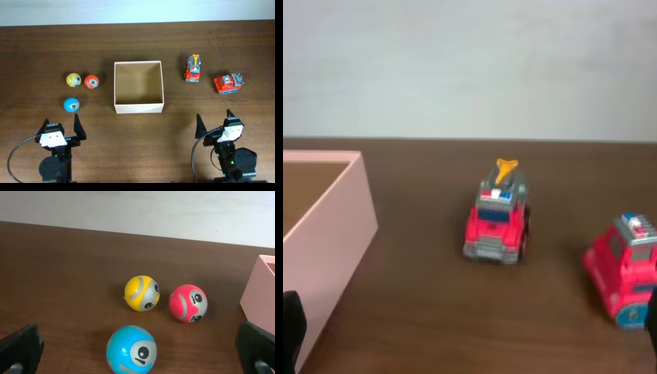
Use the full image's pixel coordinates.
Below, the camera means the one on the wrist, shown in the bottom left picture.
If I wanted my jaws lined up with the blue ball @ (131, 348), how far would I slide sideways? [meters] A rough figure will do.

Roughly 0.01 m to the left for the blue ball @ (131, 348).

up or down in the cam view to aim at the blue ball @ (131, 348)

That's a move down.

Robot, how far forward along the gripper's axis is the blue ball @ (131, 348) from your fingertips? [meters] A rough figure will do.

Estimated 0.08 m.

